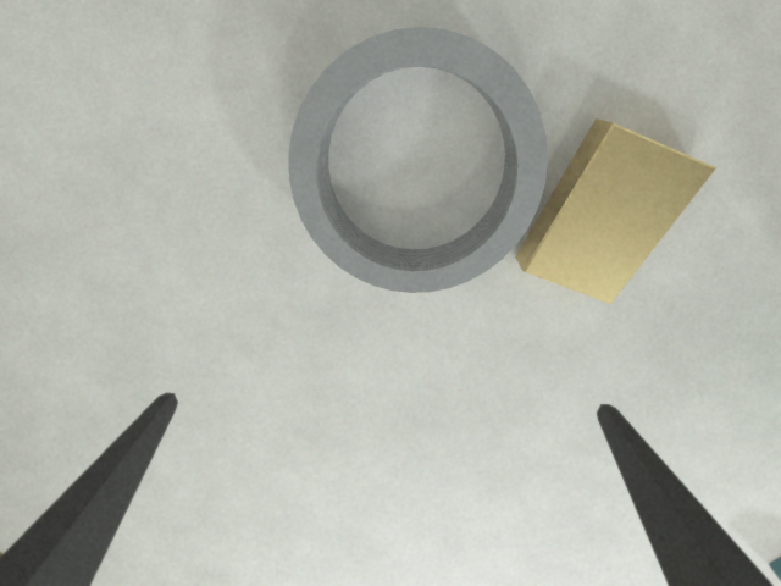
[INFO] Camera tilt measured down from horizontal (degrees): 60 deg
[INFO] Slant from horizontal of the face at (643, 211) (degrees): 0 deg
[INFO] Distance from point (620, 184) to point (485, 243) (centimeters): 5.5 cm
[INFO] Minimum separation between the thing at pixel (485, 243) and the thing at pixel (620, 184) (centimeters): 1.1 cm
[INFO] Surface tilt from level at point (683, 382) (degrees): 0 deg
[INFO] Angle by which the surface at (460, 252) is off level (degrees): 89 deg
